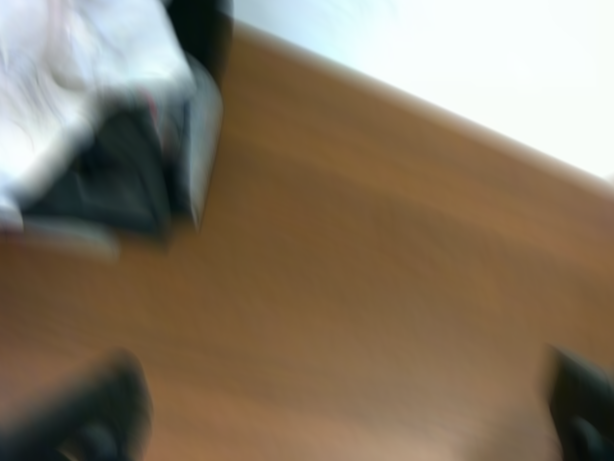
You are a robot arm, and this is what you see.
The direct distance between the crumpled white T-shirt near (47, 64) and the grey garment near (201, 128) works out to 15cm.
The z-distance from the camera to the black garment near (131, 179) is 36cm.
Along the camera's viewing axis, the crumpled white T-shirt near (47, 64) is 33cm out.
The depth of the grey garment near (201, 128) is 46cm.
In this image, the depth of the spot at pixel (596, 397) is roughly 7cm.
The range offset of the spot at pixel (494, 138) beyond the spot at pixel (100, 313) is 15cm.
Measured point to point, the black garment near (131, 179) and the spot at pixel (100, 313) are 16cm apart.
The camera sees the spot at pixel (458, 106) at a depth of 55cm.
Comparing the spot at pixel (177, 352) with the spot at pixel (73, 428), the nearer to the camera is the spot at pixel (73, 428).
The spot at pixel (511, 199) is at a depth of 58cm.
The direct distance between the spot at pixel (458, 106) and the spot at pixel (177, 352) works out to 47cm.
